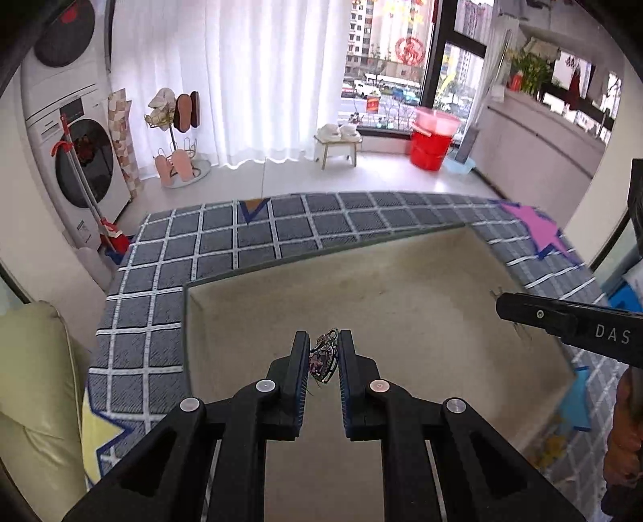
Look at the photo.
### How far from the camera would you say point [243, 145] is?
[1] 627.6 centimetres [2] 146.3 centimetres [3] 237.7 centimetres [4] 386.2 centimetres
[2] 146.3 centimetres

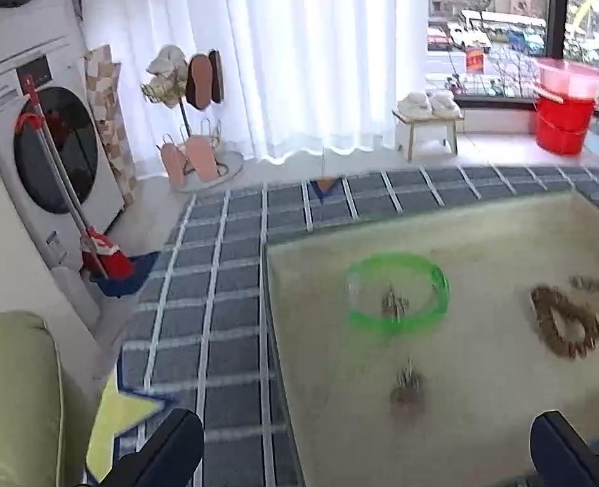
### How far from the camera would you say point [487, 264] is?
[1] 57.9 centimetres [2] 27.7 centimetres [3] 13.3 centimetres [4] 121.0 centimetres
[2] 27.7 centimetres

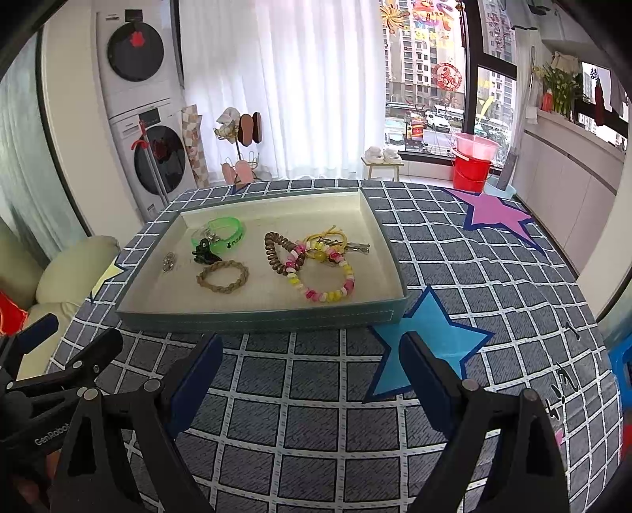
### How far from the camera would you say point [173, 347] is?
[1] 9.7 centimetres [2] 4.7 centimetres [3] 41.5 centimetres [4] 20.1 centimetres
[4] 20.1 centimetres

